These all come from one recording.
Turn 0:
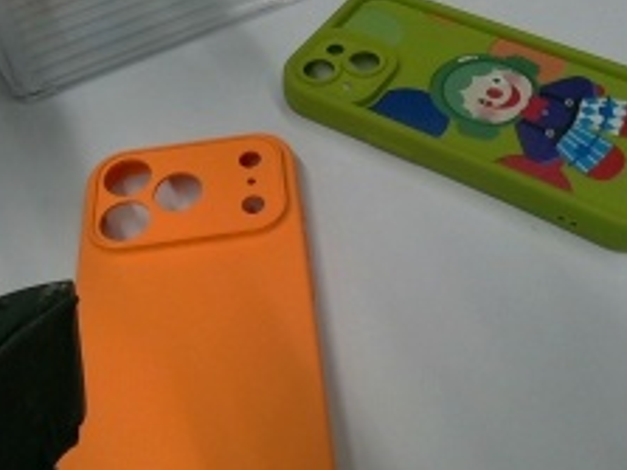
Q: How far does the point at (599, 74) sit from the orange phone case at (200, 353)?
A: Approx. 18.2 cm.
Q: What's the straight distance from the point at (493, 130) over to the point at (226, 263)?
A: Approx. 10.7 cm.
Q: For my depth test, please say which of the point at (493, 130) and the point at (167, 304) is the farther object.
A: The point at (493, 130).
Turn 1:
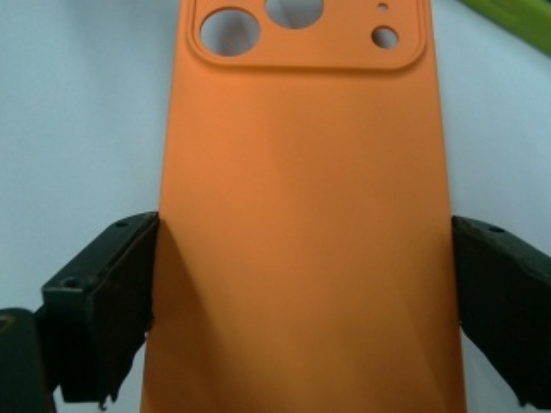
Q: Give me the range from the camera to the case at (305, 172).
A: Approx. 8.6 cm.
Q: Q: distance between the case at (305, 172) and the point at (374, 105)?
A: Approx. 2.4 cm.
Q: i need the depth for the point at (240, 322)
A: Approx. 7.7 cm.
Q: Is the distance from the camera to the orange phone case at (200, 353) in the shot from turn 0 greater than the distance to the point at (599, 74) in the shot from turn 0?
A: No.
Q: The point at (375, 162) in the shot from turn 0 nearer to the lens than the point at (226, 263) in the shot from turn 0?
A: No.
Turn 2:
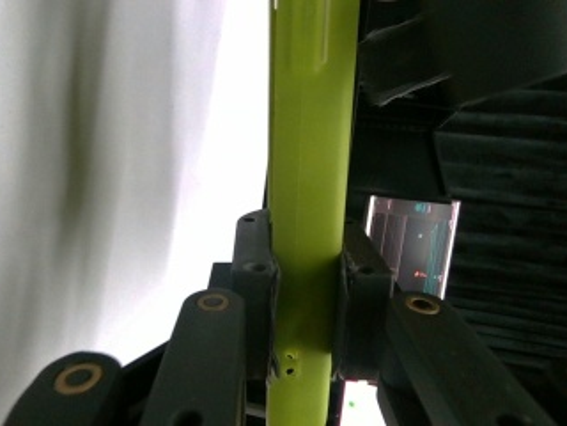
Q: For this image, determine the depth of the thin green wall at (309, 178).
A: Approx. 7.8 cm.
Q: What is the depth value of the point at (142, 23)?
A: Approx. 14.4 cm.
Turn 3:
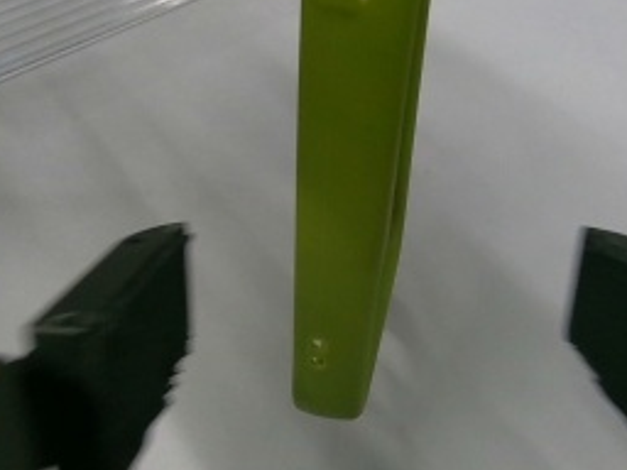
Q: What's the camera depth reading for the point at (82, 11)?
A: Approx. 27.2 cm.
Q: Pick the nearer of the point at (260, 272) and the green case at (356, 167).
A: The green case at (356, 167).
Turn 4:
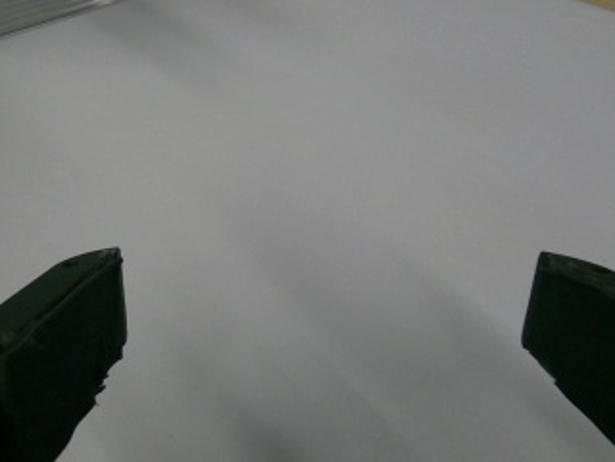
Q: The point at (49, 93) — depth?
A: Approx. 23.7 cm.
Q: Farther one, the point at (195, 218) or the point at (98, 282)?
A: The point at (195, 218).
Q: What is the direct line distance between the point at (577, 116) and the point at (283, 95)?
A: Approx. 16.2 cm.
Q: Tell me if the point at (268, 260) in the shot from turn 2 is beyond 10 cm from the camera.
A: No.
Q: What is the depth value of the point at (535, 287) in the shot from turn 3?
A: Approx. 17.5 cm.
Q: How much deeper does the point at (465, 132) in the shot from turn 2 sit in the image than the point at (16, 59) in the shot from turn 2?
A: Approx. 218.1 cm.
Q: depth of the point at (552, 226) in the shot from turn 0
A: Approx. 21.1 cm.
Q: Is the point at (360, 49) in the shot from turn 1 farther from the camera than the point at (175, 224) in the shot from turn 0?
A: No.
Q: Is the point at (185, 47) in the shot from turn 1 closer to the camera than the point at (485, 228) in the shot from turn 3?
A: Yes.
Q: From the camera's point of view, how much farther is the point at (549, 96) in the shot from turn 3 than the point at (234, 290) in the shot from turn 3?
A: Approx. 4.8 cm.
